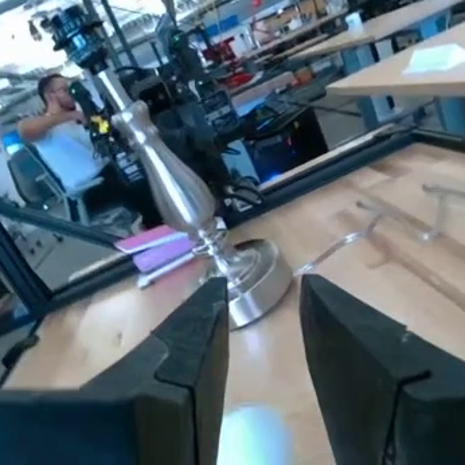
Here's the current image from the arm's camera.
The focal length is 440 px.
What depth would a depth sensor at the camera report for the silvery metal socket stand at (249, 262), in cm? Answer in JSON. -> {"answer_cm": 48.5}
